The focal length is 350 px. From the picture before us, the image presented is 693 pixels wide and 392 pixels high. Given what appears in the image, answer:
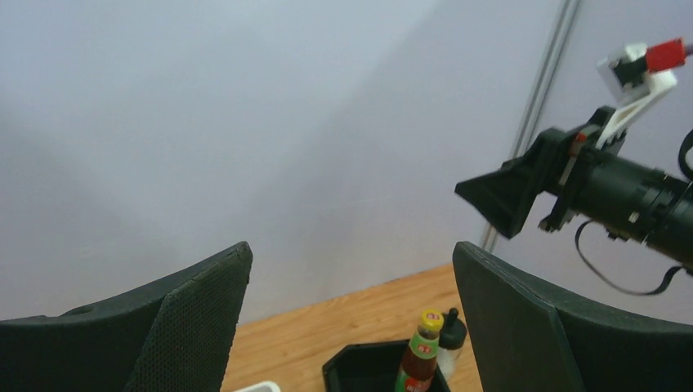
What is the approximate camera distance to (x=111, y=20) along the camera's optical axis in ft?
1.301

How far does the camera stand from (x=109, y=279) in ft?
1.719

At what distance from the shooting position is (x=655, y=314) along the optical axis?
66.4 centimetres

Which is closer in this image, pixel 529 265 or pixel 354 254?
pixel 354 254

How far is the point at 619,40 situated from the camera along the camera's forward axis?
66.0 centimetres

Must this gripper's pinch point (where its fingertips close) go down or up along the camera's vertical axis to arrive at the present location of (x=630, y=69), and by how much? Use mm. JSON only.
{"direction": "up", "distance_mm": 112}

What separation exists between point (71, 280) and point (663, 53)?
2.298 ft

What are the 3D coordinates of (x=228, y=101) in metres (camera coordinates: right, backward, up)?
(-0.175, -0.494, 0.138)

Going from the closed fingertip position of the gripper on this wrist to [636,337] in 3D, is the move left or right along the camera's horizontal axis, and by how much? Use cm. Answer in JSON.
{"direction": "right", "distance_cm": 4.5}

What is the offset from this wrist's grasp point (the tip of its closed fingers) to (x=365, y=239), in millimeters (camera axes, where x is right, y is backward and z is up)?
(28, -604, -67)

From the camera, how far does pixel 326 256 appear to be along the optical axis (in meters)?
0.720

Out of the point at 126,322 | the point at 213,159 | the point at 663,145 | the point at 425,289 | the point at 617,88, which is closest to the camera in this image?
the point at 126,322

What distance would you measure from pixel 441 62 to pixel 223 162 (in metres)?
0.420

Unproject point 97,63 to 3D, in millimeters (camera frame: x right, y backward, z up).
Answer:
(-298, -407, 159)

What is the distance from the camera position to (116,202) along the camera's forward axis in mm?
482

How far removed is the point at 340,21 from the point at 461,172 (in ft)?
1.440

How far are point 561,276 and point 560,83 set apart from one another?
435 mm

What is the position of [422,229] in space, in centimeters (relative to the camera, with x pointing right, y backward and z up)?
(16.2, -82.9, -7.1)

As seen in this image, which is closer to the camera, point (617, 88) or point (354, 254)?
point (617, 88)

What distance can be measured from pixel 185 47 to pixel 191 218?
0.808 feet

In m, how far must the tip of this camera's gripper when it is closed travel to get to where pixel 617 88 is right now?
0.250

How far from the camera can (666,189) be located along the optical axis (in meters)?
0.254

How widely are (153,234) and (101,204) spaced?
0.081 metres

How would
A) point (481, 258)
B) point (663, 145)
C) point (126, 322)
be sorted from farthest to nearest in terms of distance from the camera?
point (663, 145)
point (481, 258)
point (126, 322)

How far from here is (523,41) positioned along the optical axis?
715 millimetres

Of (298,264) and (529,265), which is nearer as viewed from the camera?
(298,264)

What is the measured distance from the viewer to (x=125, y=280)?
53.9 centimetres
